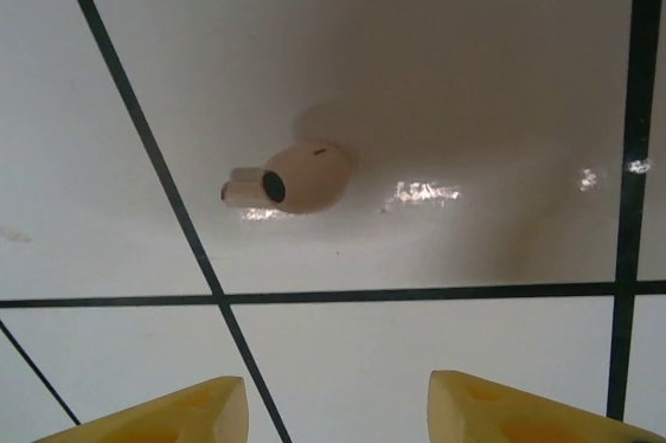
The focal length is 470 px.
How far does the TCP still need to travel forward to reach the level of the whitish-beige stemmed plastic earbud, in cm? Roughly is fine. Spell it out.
Two centimetres
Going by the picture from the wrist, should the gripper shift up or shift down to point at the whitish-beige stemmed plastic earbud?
Up
